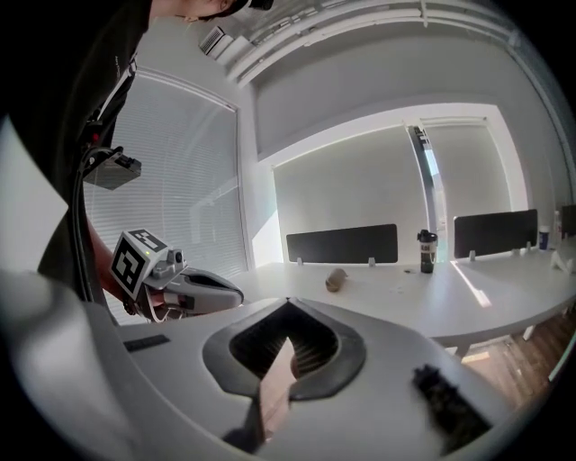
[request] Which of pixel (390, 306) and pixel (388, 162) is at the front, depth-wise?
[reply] Pixel (390, 306).
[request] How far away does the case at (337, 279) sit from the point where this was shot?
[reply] Roughly 23.0 in.
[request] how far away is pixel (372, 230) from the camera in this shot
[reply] Roughly 29.4 in.
